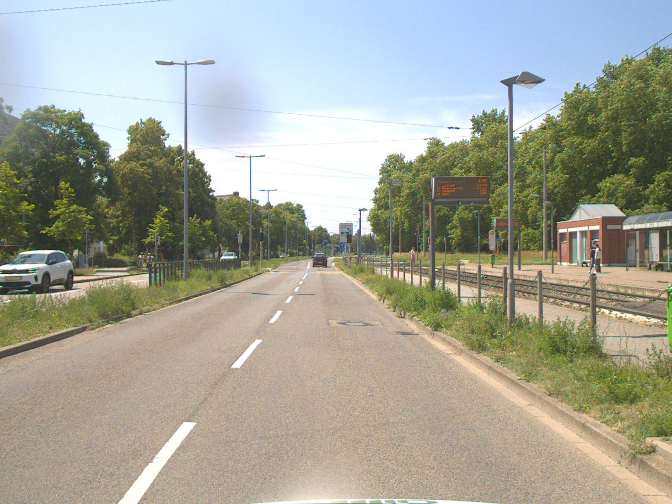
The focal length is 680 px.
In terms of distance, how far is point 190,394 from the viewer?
7407 mm

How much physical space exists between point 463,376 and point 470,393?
115cm

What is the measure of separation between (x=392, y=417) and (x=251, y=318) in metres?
10.3

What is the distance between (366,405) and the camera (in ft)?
22.9

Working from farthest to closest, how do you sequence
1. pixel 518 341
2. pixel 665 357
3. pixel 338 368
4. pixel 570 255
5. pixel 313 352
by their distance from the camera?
pixel 570 255, pixel 313 352, pixel 518 341, pixel 338 368, pixel 665 357

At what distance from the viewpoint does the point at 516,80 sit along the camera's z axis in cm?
1089

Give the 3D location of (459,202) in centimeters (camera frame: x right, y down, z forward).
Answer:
(360, -137, 1973)

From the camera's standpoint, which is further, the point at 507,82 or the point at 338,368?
the point at 507,82

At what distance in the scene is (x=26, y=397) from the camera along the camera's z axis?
731 cm

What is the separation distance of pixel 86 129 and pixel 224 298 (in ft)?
135

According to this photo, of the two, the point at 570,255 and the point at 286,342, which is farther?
the point at 570,255

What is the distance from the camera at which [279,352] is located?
35.3ft

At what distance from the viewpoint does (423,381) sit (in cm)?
837

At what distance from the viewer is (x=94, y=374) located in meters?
8.55

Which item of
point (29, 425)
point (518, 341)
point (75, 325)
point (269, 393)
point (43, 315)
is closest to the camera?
point (29, 425)

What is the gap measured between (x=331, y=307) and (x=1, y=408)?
14133 mm

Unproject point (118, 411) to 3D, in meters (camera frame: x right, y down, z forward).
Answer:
(-2.14, 1.50, 6.73)

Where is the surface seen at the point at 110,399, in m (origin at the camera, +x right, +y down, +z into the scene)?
(-2.35, 1.47, 7.11)

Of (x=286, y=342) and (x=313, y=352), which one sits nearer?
(x=313, y=352)

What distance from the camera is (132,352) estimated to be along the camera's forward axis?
35.1 feet

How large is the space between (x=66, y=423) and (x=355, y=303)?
53.4ft

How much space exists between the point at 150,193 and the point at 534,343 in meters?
73.3

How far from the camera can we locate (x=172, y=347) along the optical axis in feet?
36.6
